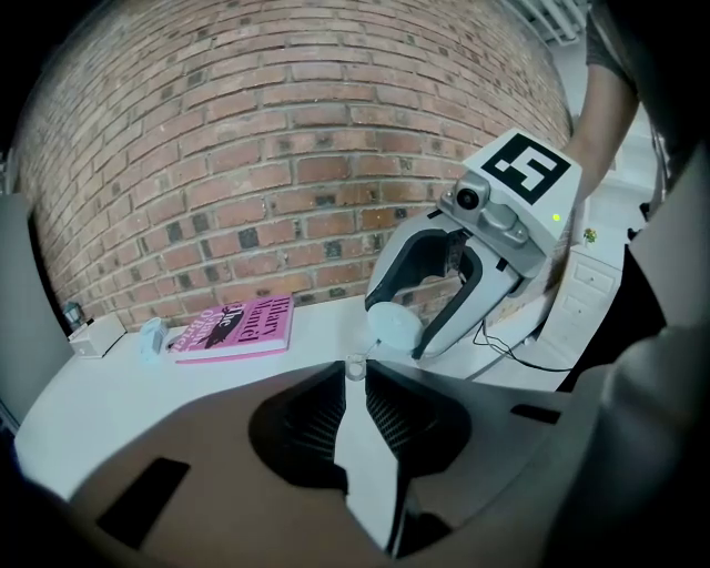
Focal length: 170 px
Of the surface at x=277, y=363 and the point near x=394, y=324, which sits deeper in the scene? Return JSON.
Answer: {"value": "surface at x=277, y=363"}
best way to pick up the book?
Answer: Grip it across its thickness at an edge, keeping the covers closed together so it doesn't flop open.
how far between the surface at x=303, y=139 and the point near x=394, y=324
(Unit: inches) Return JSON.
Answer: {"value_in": 14.6}
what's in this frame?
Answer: A wrist-camera view of a white table against a brick wall, with a pink book lying on it and a second hand-held gripper with a square black-and-white marker holding a pale round object.
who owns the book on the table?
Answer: Can't tell who owns it from a photo.
